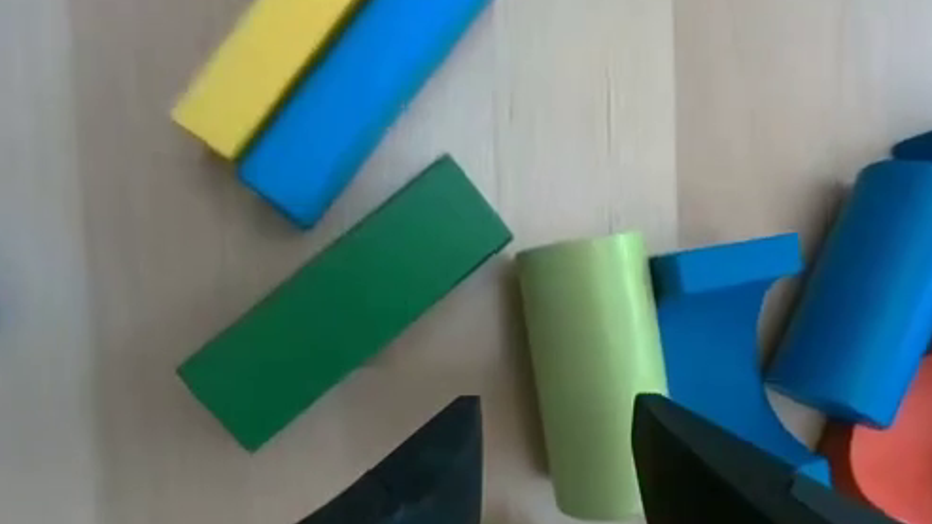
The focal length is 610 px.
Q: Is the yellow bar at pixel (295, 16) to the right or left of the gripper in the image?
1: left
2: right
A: 1
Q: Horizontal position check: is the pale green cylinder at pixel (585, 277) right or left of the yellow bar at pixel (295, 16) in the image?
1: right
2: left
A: 1
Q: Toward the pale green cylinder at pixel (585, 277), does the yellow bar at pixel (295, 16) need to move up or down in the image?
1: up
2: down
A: 2
